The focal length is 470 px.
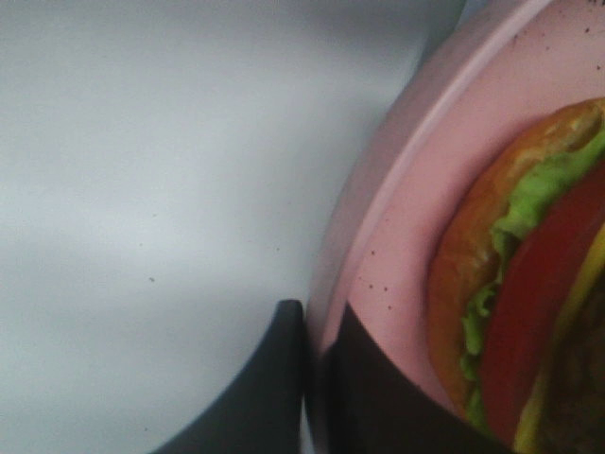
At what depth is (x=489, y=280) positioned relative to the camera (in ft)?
0.40

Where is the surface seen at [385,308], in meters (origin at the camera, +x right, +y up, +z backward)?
(0.023, -0.027, -0.130)

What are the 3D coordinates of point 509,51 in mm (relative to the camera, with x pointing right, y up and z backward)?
(49, 37, -112)

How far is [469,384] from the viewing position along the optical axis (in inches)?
4.92

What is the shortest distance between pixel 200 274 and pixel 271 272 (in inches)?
1.50

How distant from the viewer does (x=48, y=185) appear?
7.17 inches

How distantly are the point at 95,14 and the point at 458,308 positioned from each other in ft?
0.53

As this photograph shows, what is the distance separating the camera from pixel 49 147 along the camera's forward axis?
0.590 ft

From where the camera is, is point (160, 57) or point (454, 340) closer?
point (454, 340)

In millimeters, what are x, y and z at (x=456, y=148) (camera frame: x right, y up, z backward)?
(39, 16, -120)

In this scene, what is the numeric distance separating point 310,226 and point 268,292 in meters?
0.04

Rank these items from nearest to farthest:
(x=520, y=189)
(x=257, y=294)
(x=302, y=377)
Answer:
(x=302, y=377), (x=520, y=189), (x=257, y=294)

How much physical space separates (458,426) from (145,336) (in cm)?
17.7

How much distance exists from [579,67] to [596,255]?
50 mm

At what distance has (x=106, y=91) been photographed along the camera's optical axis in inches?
7.32

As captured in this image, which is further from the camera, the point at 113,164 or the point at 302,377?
the point at 113,164

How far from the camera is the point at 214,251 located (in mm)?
223

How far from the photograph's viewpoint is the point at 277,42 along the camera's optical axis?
21.9cm

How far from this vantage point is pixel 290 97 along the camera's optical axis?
229mm

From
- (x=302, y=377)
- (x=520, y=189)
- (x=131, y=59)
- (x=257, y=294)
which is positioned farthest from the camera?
(x=257, y=294)

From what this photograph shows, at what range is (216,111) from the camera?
211 millimetres

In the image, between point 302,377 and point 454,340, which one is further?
point 454,340
